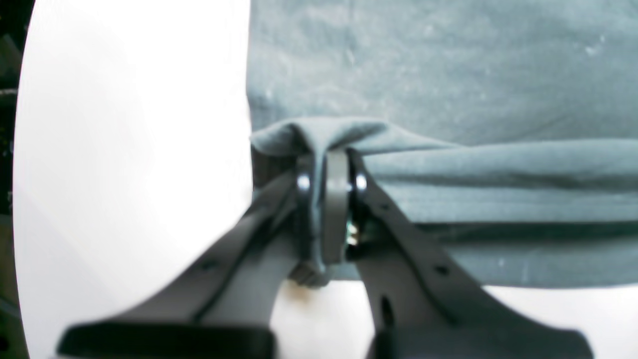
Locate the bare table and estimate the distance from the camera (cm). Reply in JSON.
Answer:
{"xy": [124, 149], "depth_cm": 18.8}

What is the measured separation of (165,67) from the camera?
0.628 feet

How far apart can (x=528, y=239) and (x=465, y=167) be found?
6.2 cm

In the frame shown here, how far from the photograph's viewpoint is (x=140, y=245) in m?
0.183

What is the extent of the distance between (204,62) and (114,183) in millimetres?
105

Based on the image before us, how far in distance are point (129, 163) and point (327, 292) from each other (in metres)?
0.162

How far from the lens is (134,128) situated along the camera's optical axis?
0.189m

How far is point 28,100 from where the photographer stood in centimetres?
19.3

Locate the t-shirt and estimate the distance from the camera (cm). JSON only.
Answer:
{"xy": [448, 75], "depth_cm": 17.7}

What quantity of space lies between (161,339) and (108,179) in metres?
0.196

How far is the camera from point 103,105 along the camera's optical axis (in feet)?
0.627

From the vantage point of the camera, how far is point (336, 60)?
0.177 meters

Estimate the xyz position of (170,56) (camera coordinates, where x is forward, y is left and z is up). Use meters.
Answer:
(0.192, 0.110, 0.090)

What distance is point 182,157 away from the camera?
0.187 meters

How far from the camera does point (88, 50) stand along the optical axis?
0.194 metres

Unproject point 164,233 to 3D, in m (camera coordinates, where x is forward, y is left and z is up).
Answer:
(0.184, 0.109, -0.035)
